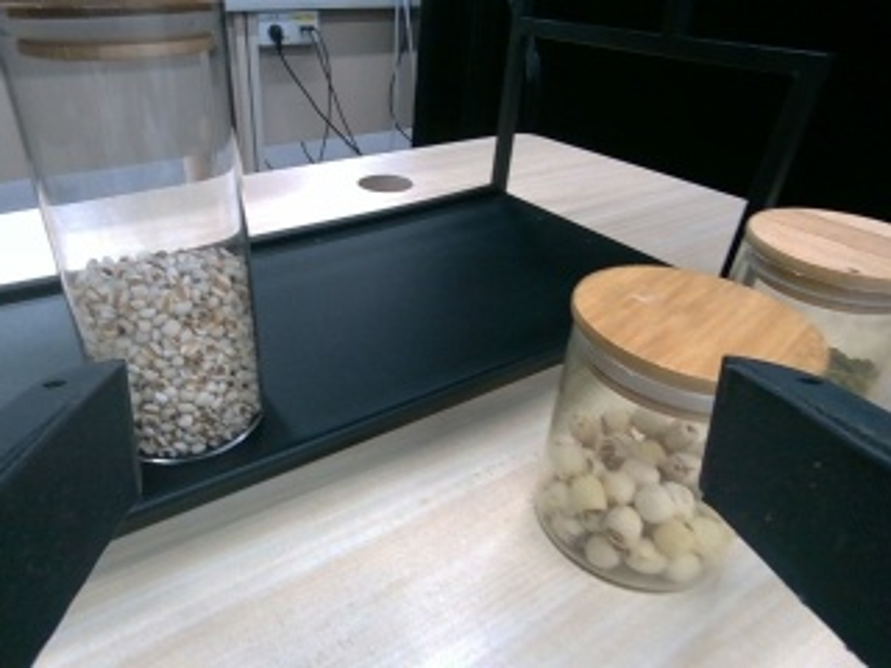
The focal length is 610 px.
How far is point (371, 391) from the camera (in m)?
0.28
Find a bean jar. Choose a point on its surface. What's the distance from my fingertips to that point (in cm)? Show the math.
Where the fingertips would meet: pixel (422, 374), depth ≈ 11.4 cm
Bean jar: pixel (650, 424), depth ≈ 17.4 cm
Forward = object depth - fingertip depth = 17.4 - 11.4 = 6.0 cm
Right of the fingertips ≈ 7.1 cm
Down from the fingertips ≈ 1.8 cm
Distance = sqrt(forward^2 + right^2 + down^2) = sqrt(6.0^2 + 7.1^2 + 1.8^2) = 9.5 cm
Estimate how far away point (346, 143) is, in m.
1.97
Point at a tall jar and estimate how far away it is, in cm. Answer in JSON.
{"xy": [137, 221], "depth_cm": 18.8}
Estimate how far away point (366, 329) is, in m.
0.33
